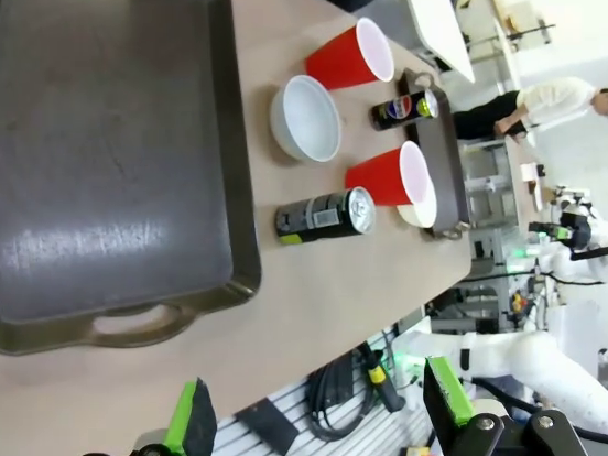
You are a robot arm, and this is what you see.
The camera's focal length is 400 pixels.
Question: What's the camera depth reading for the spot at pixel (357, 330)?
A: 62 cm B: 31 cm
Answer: A: 62 cm

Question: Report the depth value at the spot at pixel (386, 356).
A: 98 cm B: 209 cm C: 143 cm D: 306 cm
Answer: A: 98 cm

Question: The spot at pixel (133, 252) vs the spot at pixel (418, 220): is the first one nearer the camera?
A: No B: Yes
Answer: B: Yes

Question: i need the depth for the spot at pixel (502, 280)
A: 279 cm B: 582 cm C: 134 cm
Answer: A: 279 cm

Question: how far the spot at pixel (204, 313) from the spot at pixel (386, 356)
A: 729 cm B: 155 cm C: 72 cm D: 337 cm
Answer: C: 72 cm

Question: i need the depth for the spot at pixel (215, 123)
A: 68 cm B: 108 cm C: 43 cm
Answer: C: 43 cm

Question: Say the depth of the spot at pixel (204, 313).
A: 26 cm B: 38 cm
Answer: B: 38 cm

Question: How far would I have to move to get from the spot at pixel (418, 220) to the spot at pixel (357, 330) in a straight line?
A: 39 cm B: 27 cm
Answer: B: 27 cm

